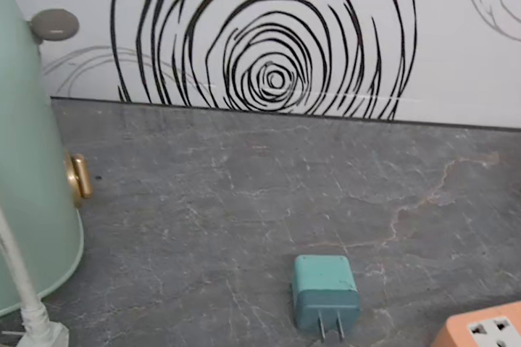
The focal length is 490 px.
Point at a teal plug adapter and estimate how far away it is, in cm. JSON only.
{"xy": [324, 282], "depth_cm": 33.0}
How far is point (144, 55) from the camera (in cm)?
49.1
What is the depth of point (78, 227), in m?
0.328
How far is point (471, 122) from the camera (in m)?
0.590
